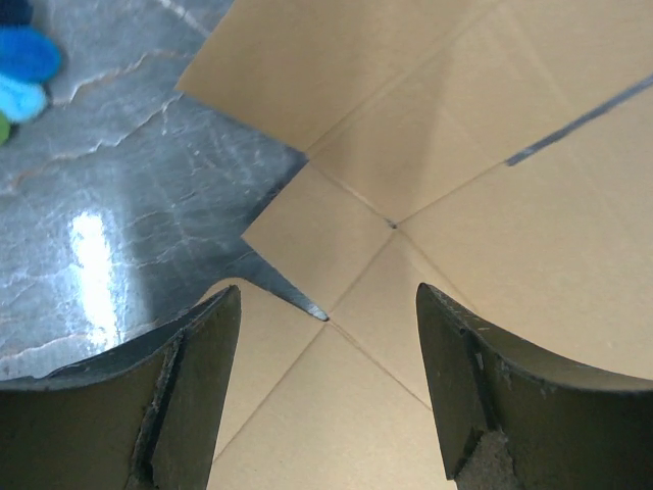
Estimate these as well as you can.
- Judge whether pixel (314, 161) lies more than 11 centimetres away from the camera.
- yes
- Judge whether pixel (167, 46) lies more than 10 centimetres away from the camera.
- yes
- Judge whether pixel (420, 71) lies more than 30 centimetres away from the camera.
- no
- Judge whether pixel (335, 244) lies more than 13 centimetres away from the camera.
- yes
